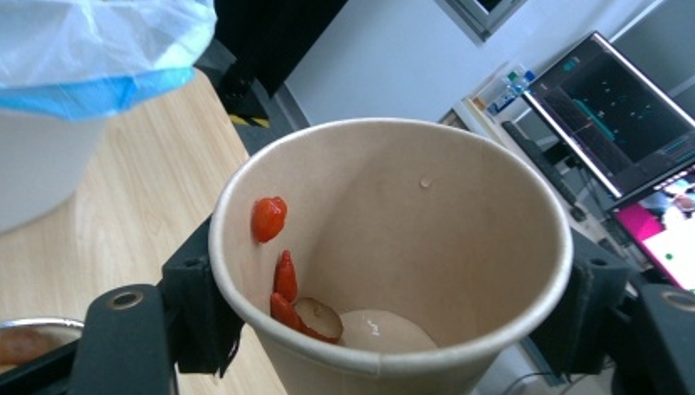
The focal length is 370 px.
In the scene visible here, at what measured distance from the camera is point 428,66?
1.43m

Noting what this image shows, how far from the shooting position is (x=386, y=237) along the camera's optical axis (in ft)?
0.43

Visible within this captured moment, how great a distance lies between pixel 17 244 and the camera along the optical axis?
312mm

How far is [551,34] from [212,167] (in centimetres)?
128.7

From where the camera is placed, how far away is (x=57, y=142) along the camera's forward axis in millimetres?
270

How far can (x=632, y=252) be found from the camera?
1.43 meters

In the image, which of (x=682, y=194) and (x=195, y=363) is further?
(x=682, y=194)

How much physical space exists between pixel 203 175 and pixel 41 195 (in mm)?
199

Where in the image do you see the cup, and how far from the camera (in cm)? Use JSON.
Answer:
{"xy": [393, 256], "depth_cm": 13.6}

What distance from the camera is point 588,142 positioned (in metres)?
1.49

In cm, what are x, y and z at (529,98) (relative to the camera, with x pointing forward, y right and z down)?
(160.5, 80.3, -43.6)

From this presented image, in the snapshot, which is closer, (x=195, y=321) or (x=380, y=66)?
(x=195, y=321)

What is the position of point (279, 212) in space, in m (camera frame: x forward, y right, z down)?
(0.093, -0.017, 0.004)

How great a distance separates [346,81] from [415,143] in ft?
5.42

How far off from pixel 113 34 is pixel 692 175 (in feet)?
5.64

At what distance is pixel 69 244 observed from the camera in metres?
0.34

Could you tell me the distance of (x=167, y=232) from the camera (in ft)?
1.34
